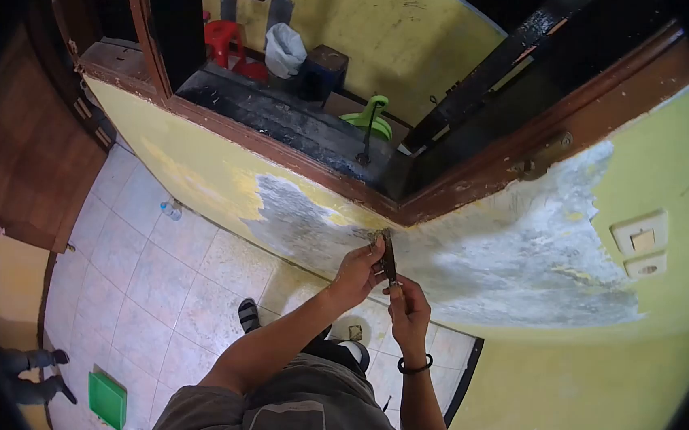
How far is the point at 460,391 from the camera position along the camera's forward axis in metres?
1.334

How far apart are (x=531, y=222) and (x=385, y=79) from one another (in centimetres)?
163.4

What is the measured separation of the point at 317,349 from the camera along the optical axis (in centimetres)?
134.0

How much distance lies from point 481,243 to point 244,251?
4.114 ft

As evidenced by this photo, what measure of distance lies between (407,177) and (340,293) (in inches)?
8.39

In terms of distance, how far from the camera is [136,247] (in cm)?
108.0

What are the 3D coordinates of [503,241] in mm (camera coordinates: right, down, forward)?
(213, 35, 284)

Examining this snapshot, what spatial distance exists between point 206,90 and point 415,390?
0.613 metres

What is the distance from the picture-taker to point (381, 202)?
0.351 m

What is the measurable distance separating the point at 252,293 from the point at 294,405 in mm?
1088

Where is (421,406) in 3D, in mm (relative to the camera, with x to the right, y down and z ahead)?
(139, 353, 343)

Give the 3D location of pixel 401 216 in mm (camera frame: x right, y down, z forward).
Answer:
(83, 2, 359)

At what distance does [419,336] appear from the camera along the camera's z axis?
1.185ft

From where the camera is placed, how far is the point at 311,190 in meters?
0.390

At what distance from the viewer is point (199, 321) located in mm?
1121

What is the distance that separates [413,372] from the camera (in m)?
0.365

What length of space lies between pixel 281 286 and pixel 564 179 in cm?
136.2

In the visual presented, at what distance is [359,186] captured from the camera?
1.123 ft
